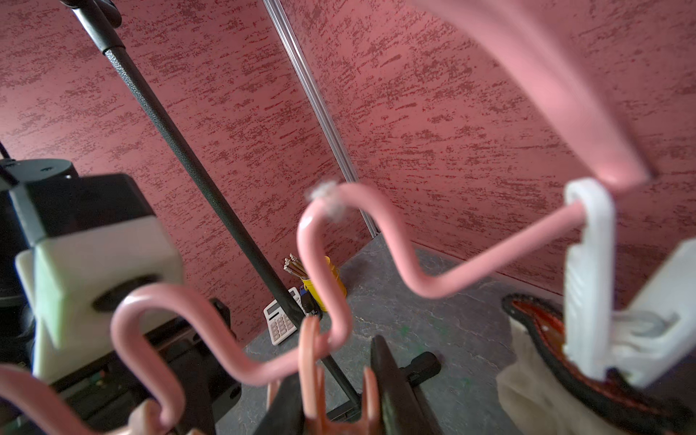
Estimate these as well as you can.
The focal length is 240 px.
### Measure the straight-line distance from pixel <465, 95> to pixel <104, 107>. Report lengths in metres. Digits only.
0.787

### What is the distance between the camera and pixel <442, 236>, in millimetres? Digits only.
659

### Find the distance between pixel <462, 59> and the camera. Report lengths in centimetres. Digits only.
36.9

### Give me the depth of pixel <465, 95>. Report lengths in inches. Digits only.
15.6

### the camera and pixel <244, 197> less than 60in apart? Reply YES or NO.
YES

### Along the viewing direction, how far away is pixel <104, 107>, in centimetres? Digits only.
57.4

